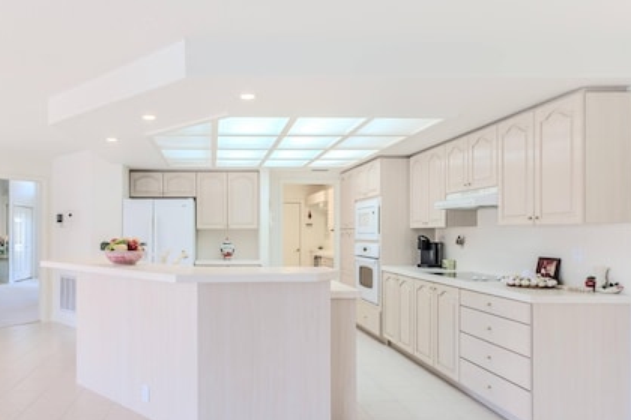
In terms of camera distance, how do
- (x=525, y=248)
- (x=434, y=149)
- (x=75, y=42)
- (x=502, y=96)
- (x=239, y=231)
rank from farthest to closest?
(x=239, y=231), (x=434, y=149), (x=525, y=248), (x=502, y=96), (x=75, y=42)

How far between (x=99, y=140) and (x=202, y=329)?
2.49 metres

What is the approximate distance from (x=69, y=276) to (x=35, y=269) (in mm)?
7042

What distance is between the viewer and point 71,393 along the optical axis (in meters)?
3.61

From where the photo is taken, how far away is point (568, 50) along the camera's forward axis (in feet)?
10.1

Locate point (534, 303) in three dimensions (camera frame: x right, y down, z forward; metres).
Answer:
(1.37, 0.61, 3.22)

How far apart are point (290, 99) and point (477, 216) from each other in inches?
102

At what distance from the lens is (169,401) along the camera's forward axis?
3.07 m

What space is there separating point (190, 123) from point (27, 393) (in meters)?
2.56

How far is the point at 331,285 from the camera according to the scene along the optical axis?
3349 millimetres

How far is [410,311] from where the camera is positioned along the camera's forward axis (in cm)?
489

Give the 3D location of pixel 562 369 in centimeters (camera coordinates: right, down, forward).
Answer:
(154, 102, 319)

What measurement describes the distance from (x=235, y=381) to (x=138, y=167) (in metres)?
4.12

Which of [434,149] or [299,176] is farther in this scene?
[299,176]

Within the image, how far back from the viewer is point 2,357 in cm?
451

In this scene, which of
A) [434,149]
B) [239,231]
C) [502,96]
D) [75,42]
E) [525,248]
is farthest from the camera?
[239,231]

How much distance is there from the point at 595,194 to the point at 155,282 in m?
2.93

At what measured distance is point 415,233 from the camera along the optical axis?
19.0 feet

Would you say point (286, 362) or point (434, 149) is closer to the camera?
point (286, 362)

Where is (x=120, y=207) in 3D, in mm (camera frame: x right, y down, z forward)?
(-2543, -29, 6004)

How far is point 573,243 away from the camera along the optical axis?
12.6 ft

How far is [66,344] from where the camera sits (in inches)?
203

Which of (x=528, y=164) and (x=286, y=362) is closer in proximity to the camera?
(x=286, y=362)
